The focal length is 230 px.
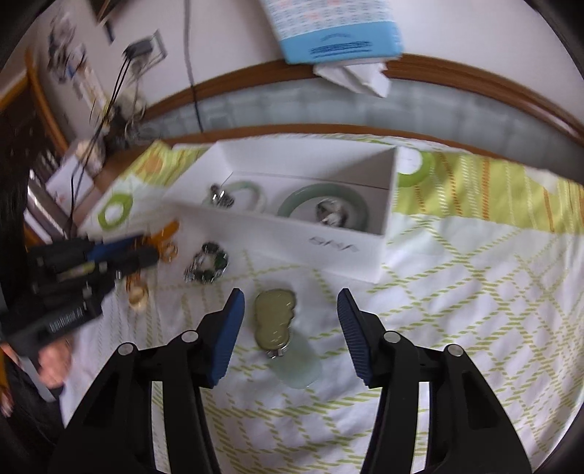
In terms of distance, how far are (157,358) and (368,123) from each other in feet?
1.353

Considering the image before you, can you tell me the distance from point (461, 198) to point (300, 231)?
148 millimetres

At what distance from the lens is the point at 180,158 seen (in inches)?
12.11

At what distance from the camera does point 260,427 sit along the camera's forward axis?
0.092 meters

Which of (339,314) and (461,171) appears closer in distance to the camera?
(339,314)

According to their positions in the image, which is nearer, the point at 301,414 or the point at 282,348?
the point at 301,414

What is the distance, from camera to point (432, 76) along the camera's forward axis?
0.632ft

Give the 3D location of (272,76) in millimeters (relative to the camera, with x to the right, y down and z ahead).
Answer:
(-29, -271, 300)

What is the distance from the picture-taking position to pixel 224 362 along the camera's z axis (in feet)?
0.248

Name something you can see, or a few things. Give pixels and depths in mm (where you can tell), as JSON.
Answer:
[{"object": "bracelet", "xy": [207, 268]}, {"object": "pale green jade pendant", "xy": [299, 366], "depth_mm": 113}, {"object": "box", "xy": [277, 233], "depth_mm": 136}]

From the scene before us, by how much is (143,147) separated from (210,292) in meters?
0.667

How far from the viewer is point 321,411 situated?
0.093 metres

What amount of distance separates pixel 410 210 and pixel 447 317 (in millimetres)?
92

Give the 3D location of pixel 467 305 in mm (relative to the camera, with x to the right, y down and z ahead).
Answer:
(113, 42, 106)

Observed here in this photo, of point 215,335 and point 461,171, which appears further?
point 461,171

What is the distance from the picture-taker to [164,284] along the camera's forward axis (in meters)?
0.173

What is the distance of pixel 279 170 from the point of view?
0.725 feet

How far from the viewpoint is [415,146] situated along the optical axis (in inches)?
7.68
